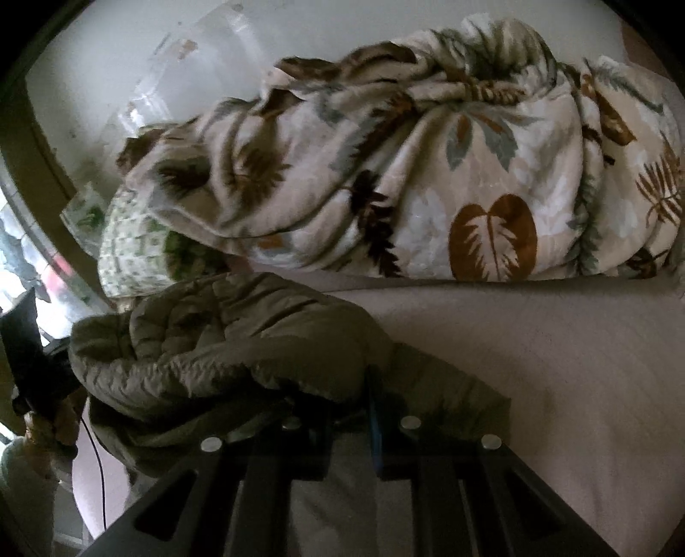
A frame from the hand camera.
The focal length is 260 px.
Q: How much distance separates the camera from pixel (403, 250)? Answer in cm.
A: 32 cm.
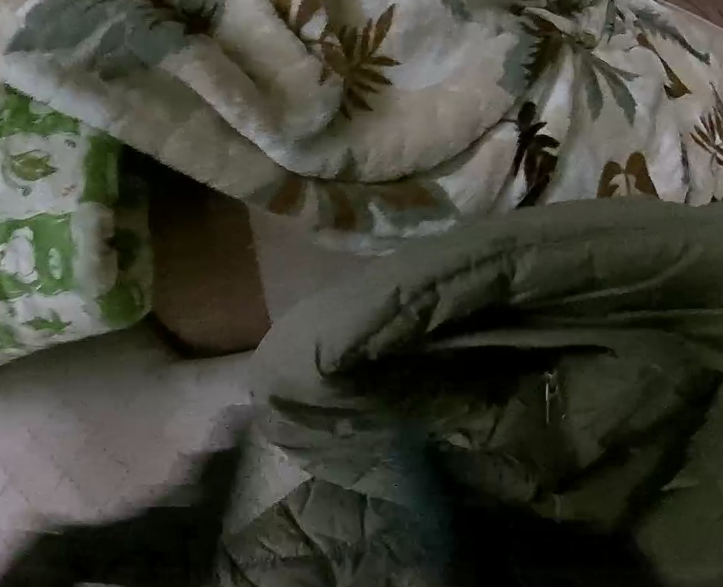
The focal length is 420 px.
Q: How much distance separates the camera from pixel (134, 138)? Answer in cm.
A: 17 cm.
